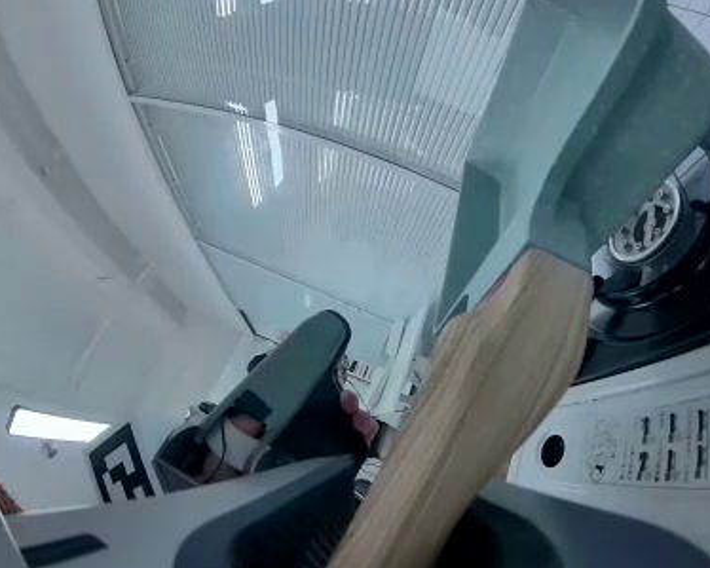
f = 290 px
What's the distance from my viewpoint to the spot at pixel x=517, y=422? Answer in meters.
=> About 0.06 m.
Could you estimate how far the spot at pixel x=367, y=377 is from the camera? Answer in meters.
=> About 3.58 m.
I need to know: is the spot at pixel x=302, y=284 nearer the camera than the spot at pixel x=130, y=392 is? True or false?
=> True.
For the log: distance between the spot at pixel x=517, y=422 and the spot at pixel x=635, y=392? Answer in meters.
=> About 0.11 m.
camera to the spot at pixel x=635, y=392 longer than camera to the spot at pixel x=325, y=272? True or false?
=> False.
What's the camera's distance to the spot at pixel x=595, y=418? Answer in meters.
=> About 0.12 m.
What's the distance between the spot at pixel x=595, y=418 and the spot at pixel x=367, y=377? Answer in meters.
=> About 3.64 m.
